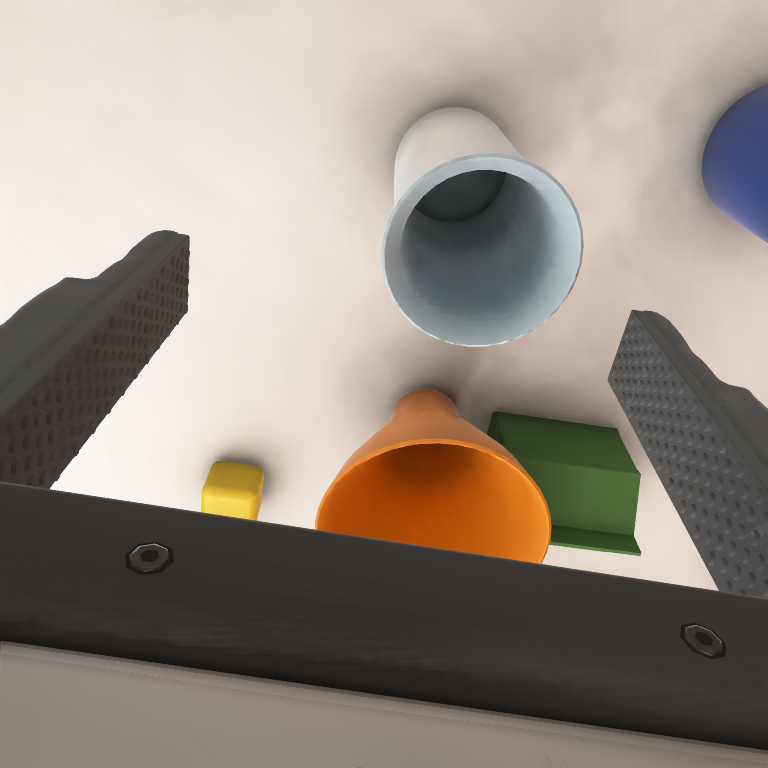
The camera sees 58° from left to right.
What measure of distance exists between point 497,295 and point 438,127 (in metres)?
0.081

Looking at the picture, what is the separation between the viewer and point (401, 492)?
1.314ft

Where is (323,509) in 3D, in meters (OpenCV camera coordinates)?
(-0.028, 0.058, 0.326)

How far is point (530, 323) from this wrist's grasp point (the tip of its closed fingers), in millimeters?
62

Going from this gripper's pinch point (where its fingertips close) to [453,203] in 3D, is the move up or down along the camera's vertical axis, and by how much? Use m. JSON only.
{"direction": "up", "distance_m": 0.070}

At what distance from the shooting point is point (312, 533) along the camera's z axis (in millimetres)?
79

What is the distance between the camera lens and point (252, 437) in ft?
1.436

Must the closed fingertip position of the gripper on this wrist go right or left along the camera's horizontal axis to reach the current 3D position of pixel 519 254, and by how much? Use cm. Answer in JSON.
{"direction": "right", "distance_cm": 4.9}

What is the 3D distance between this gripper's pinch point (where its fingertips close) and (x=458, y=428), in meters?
0.126

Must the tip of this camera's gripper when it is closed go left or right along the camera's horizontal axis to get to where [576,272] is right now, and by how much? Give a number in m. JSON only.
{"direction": "right", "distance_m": 0.059}

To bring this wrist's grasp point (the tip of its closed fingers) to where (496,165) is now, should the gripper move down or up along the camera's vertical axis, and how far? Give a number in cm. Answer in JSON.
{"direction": "up", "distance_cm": 4.8}

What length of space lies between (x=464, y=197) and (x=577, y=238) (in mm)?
132

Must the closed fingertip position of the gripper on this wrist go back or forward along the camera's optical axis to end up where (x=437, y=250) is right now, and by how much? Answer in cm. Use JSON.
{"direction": "forward", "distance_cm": 11.1}

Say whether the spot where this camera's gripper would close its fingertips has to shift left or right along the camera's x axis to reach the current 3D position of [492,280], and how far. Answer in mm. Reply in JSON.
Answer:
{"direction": "right", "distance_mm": 38}

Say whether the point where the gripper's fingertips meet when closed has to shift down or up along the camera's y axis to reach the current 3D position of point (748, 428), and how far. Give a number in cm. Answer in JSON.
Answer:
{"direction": "down", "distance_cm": 3.1}

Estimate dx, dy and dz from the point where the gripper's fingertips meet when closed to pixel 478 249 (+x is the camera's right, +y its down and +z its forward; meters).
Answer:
(0.037, -0.040, 0.113)

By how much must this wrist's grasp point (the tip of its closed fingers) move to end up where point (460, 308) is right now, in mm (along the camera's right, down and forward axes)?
(22, -7, 59)

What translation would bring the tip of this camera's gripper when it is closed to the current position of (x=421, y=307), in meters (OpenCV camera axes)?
(0.007, -0.005, 0.044)

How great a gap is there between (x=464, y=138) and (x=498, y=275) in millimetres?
56

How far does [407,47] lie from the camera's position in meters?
0.328
